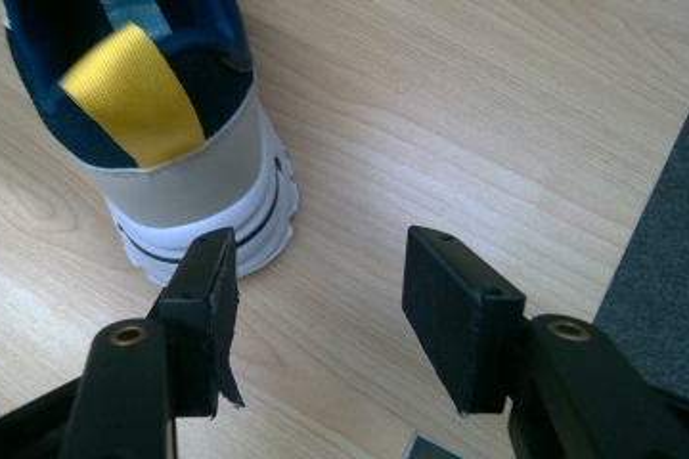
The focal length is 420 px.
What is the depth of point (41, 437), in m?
0.061
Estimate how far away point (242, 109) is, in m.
0.135
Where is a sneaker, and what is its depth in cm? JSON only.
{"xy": [136, 65], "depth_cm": 8.6}
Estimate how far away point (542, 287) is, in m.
0.183
